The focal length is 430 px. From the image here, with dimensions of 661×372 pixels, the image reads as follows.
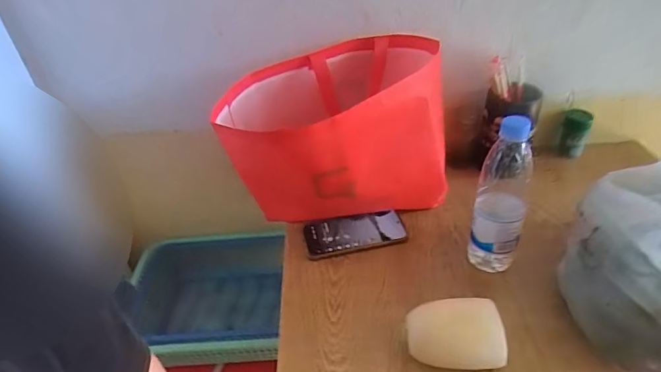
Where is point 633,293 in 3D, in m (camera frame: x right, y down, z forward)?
(0.332, 0.117, 0.472)

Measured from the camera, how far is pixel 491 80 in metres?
0.76

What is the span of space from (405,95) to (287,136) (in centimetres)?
18.7

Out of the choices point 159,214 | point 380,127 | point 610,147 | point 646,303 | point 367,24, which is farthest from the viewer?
point 159,214

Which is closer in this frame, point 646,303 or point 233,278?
point 646,303

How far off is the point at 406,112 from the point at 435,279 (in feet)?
0.82

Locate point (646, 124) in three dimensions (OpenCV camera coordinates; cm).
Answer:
(65.3, -12.6, 89.3)

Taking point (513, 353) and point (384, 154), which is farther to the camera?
point (384, 154)

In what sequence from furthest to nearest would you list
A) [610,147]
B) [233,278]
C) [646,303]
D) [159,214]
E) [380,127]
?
[159,214]
[233,278]
[610,147]
[380,127]
[646,303]

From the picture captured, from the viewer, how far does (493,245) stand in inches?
23.82

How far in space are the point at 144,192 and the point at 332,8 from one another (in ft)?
2.76

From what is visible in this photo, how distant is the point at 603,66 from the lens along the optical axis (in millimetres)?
880

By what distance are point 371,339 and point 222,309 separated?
52.6 cm

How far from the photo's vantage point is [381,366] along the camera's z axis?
1.735ft

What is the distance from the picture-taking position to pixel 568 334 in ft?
1.78

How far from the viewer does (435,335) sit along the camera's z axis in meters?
0.50

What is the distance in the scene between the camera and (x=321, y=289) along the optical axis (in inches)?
24.60

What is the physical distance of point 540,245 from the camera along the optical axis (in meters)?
0.68

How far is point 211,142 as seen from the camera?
105.6 centimetres

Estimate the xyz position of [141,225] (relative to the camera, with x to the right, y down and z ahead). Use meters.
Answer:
(-0.574, 0.119, 1.310)

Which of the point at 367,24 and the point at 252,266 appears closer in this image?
the point at 367,24

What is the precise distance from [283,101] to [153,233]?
2.406 feet

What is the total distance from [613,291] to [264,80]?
23.20 inches
